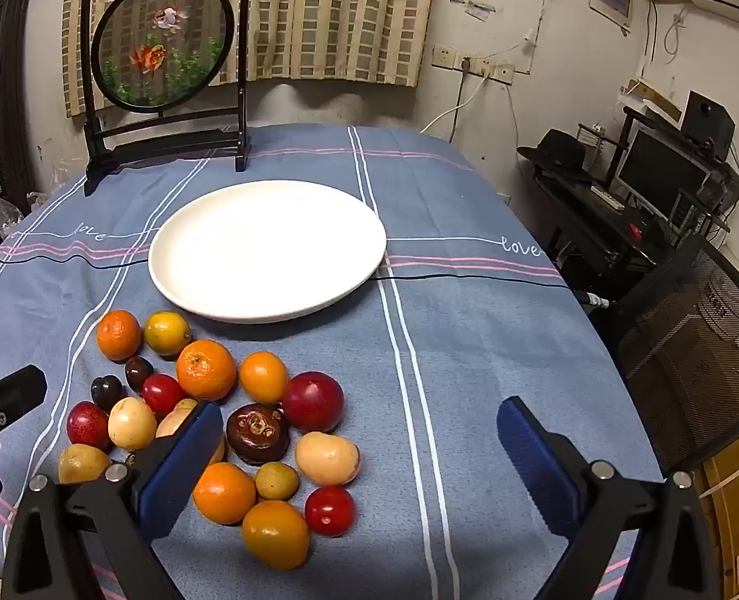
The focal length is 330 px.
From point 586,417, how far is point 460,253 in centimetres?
22.8

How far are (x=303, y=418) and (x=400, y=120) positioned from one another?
1.228 m

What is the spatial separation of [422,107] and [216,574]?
1.365 metres

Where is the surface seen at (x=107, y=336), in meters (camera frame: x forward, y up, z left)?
(0.215, -0.030, 0.222)

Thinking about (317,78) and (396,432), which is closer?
(396,432)

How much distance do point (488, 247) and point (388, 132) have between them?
0.454 m

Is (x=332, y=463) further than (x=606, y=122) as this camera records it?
No

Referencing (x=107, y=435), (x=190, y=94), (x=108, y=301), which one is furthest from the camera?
(x=190, y=94)

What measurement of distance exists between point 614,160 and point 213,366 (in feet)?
5.464

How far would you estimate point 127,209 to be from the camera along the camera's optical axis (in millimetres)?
405

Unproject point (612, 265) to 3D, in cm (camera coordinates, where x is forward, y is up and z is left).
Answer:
(76.4, 10.3, -70.0)

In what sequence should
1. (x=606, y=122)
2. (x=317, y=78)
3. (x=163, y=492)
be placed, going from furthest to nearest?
(x=606, y=122)
(x=317, y=78)
(x=163, y=492)

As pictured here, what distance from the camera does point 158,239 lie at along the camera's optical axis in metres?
0.307

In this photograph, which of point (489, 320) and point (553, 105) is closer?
point (489, 320)

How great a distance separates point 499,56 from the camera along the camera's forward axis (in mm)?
965

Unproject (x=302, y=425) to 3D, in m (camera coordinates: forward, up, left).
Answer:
(0.202, -0.082, 0.043)

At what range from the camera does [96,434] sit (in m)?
0.158

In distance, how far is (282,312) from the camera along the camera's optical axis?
25.0 centimetres

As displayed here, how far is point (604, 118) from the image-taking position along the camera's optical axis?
1.066m

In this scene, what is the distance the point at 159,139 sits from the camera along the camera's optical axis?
0.512 meters

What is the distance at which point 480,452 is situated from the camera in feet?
0.692

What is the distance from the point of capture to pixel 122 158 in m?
0.503

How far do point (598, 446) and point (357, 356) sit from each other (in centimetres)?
22.5
